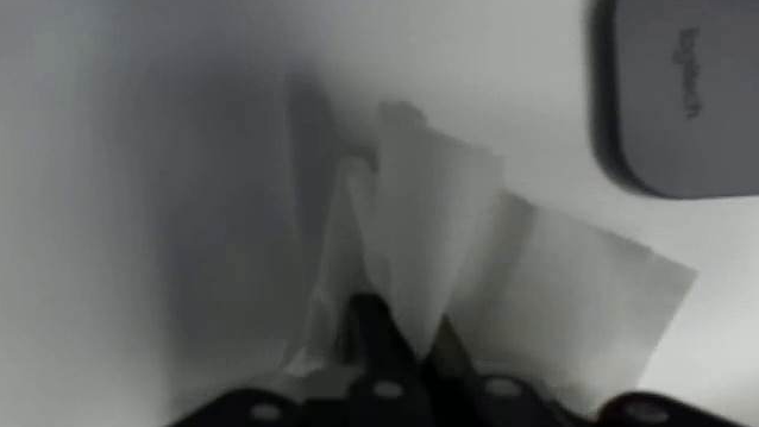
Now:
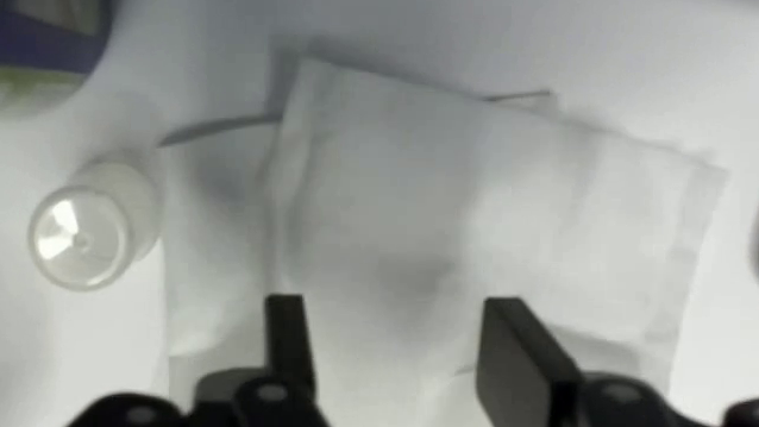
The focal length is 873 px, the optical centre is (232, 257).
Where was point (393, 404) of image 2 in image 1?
out of view
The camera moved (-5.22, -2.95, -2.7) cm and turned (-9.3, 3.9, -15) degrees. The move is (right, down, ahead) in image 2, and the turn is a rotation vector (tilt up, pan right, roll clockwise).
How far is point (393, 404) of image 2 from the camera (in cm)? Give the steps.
Same point in image 1: out of view, so can't triangulate
Estimated depth ≈ 21.3 cm
